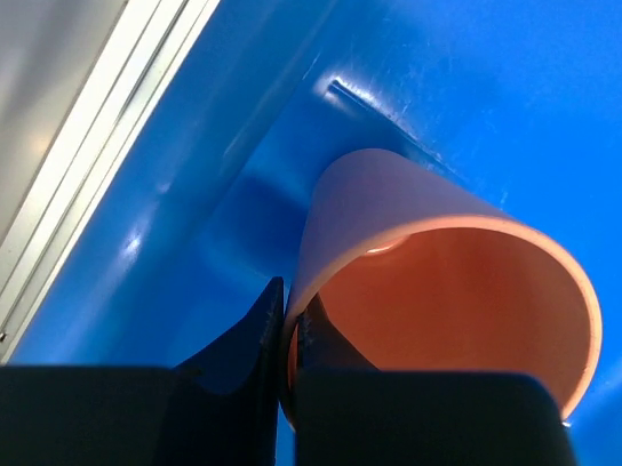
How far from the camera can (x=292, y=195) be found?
0.811 feet

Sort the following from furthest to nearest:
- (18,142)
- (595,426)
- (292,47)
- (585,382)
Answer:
(595,426), (18,142), (292,47), (585,382)

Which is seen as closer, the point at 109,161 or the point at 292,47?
the point at 292,47

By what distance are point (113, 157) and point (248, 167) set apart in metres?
0.07

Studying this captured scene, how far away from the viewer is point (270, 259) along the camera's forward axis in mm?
262

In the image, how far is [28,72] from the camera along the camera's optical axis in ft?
0.73

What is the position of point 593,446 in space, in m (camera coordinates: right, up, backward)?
(0.196, -0.148, -0.307)

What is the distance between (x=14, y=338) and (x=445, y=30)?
315 mm

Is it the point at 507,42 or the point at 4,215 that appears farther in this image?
the point at 4,215

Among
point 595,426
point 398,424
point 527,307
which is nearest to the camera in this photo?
point 398,424

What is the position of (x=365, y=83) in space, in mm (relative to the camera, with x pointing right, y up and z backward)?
(27, 75, -226)

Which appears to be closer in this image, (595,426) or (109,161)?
(109,161)

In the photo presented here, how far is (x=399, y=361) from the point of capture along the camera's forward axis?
0.544 feet

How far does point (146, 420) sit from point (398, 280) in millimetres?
182

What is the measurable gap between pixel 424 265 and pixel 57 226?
206mm

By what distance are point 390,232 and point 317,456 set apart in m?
0.07

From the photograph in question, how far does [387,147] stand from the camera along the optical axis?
0.24 meters

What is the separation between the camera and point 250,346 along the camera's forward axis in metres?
0.09

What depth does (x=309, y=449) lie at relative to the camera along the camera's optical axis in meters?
0.03

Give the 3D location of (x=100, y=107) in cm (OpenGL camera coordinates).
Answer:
(-11.0, 6.5, -23.3)

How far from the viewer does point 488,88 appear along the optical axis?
232mm

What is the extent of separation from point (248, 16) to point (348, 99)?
0.204 feet

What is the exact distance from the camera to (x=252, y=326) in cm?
9.9
